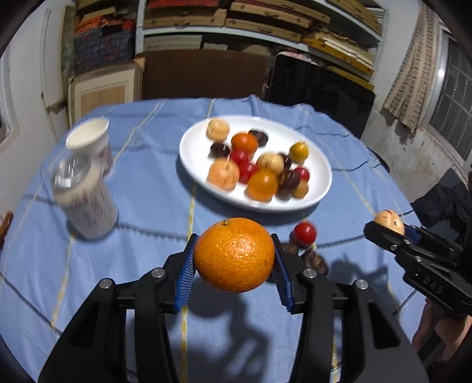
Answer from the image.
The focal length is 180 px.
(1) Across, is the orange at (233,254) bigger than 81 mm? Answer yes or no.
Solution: No.
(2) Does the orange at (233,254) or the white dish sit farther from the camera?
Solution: The white dish.
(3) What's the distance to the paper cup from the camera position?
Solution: 190 mm.
